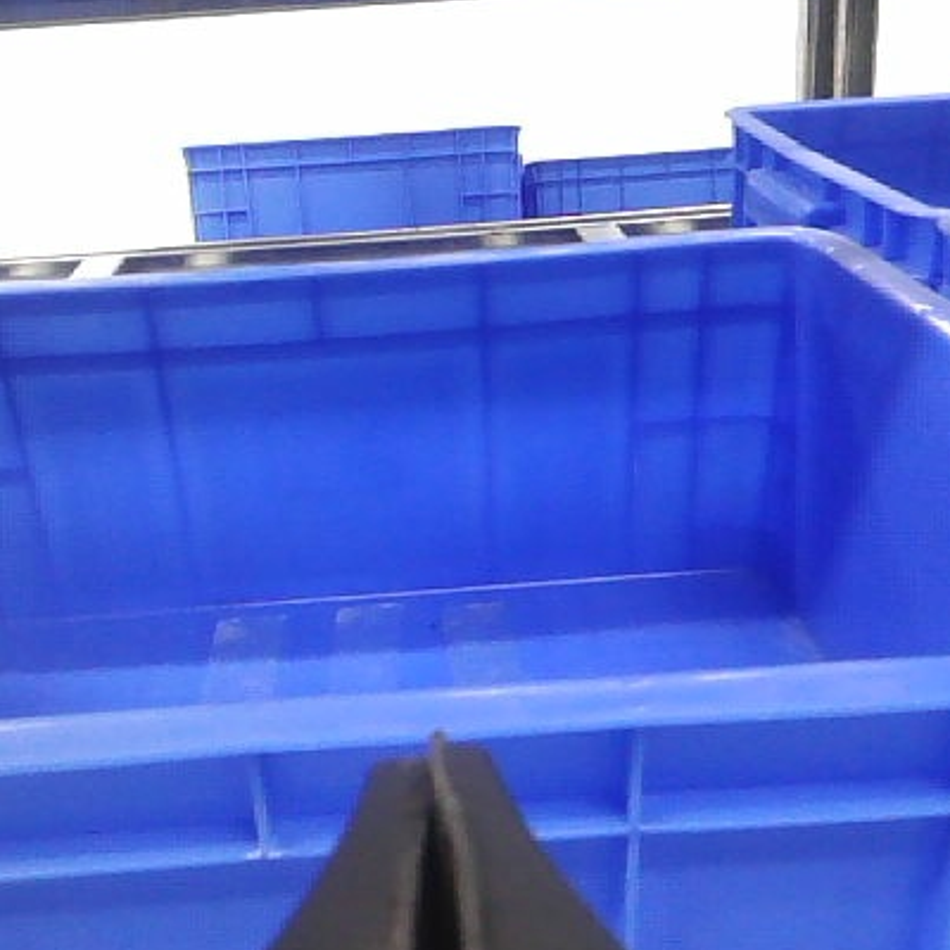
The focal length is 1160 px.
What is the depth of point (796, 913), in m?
0.231
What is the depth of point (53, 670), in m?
0.503
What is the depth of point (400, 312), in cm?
48.1
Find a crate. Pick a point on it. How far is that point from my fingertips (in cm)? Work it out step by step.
Where the fingertips would meet: at (430, 839), depth ~ 11.7 cm
Crate: at (450, 174), depth ~ 140.7 cm
Ahead = object depth - fingertip depth = 140.7 - 11.7 = 129.0 cm
Right of the fingertips ~ 3.1 cm
Down from the fingertips ~ -45.3 cm
Straight-line distance = sqrt(ahead**2 + right**2 + down**2) = sqrt(129.0**2 + 3.1**2 + (-45.3)**2) = 136.8 cm
